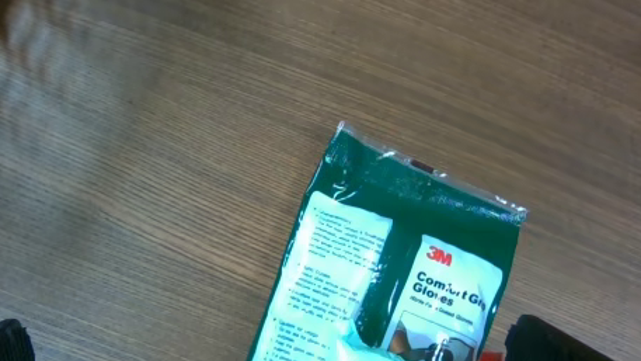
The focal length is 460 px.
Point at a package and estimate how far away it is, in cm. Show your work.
Location: (399, 259)
Edge pixels: (278, 276), (481, 347)
Span in the image = sqrt((481 - 278)^2 + (347 - 276)^2) = 215 px
Real span ≈ 12.7 cm
Distance from the camera = focal length * real span / span in the image = 460 * 12.7 / 215 = 27.2 cm
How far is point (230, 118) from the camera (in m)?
0.29
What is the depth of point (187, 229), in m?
0.28
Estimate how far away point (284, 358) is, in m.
0.25
